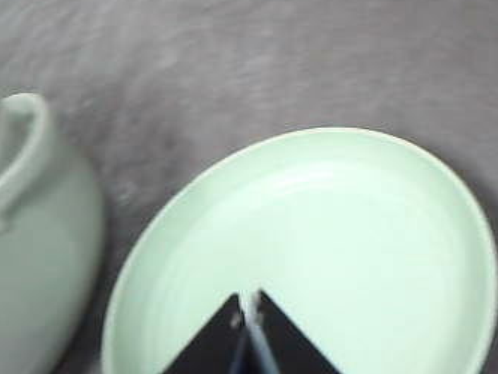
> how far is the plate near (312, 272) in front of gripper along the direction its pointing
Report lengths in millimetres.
195 mm.
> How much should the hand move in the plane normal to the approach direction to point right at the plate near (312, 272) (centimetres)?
3.4 cm to the right, then 10.0 cm down.
